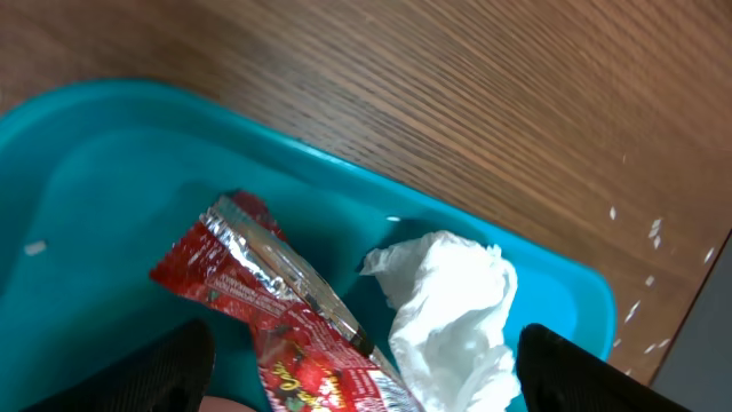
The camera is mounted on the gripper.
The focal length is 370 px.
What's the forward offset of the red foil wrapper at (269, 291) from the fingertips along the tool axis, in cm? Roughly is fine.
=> 2 centimeters.
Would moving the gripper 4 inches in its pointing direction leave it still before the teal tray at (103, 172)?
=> No.
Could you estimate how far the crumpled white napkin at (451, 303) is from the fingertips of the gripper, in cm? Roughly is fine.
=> 7 centimeters.
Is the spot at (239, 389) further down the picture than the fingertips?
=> Yes.
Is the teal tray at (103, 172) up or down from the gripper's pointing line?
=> Up.
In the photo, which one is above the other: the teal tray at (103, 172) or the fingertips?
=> The teal tray at (103, 172).
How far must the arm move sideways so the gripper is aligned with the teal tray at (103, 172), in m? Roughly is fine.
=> Left 0.09 meters.
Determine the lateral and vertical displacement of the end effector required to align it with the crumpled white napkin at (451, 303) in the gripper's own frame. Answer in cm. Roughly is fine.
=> Right 4 centimeters, then down 3 centimeters.
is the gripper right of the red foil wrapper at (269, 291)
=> Yes.
